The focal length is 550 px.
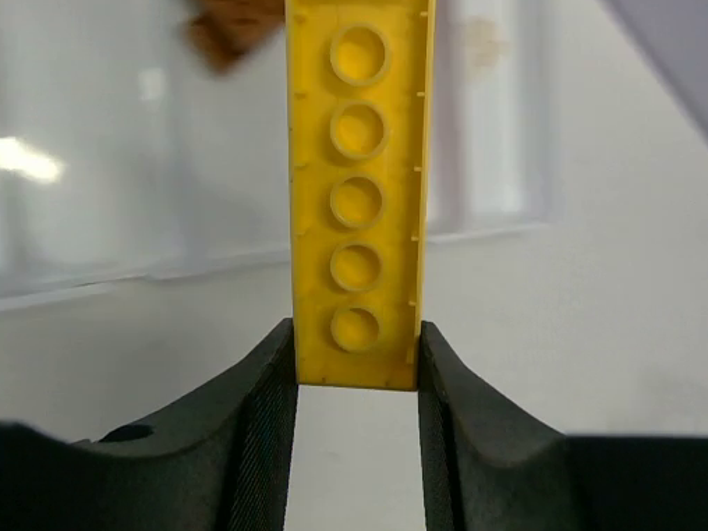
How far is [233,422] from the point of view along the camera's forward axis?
0.081 meters

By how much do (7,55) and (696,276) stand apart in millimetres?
688

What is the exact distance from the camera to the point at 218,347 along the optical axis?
0.321m

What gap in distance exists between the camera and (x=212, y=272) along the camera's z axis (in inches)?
12.42

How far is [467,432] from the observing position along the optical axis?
0.242 ft

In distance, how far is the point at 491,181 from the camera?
42.9 centimetres

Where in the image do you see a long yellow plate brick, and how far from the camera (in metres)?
(357, 173), 0.122 metres

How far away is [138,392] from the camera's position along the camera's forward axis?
0.984 ft

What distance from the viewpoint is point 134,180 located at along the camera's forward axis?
28.6 centimetres

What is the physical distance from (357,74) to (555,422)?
0.469 meters

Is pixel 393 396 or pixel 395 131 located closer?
pixel 395 131

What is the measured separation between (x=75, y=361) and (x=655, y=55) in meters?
0.572

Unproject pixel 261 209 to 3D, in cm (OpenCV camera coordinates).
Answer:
(-5.4, -3.3, 32.5)

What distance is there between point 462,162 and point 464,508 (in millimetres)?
369

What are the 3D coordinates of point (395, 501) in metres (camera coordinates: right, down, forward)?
(0.031, 0.175, 0.404)

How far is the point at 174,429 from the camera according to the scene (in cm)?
7.5

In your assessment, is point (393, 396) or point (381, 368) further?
point (393, 396)

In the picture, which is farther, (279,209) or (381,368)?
(279,209)
